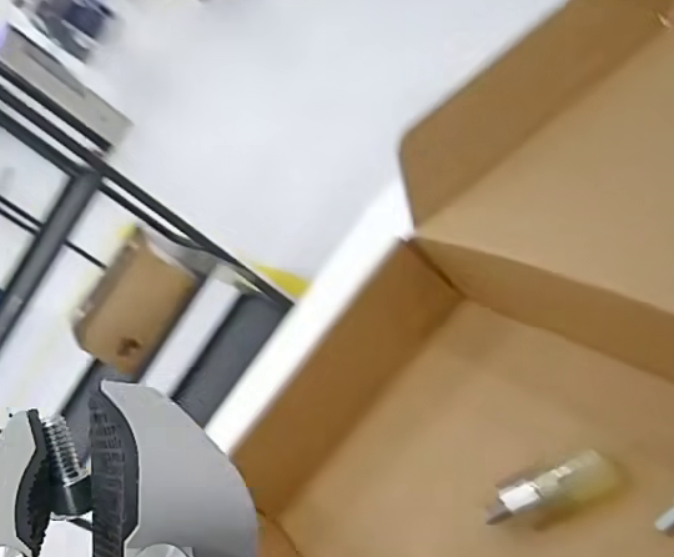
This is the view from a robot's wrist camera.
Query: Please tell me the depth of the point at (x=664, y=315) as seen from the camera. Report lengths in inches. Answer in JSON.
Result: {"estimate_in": 12}
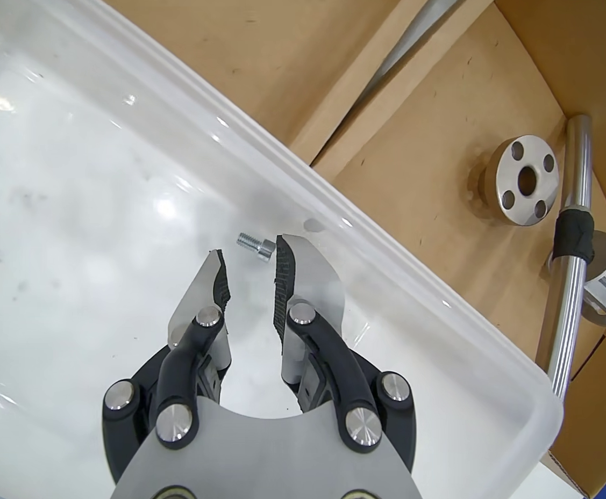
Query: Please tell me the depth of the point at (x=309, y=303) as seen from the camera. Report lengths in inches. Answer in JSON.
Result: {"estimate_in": 4}
